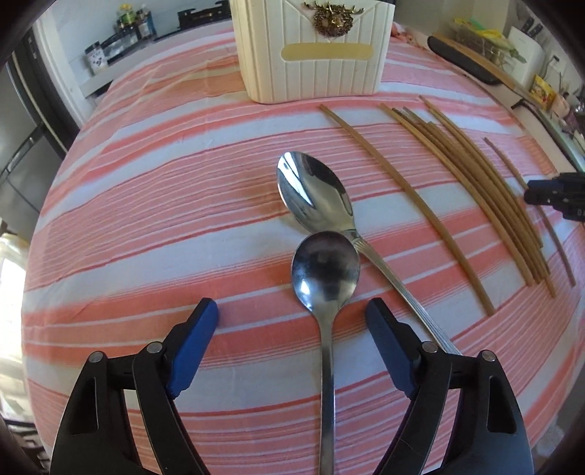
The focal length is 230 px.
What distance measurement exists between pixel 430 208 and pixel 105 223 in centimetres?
26.1

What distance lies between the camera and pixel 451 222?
0.136 m

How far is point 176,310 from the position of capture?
11.6cm

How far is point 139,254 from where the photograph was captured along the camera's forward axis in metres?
0.132

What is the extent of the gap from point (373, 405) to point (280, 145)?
0.620 ft

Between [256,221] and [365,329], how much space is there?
0.299 feet

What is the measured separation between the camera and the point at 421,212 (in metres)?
0.140

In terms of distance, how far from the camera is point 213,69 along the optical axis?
263mm

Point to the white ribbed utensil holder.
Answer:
(314, 47)

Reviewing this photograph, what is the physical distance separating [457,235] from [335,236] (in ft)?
0.332

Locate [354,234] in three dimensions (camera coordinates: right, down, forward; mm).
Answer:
(38, -5, 132)

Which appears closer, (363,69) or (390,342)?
(390,342)

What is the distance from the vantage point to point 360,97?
210 millimetres

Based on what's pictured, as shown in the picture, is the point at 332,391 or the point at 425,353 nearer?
the point at 425,353

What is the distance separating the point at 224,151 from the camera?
0.171 m

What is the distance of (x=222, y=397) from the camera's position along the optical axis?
0.308ft

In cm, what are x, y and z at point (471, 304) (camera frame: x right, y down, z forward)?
(11.9, 4.1, 10.9)

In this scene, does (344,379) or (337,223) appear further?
(337,223)

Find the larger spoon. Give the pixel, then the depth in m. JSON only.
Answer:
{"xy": [314, 193], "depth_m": 0.127}
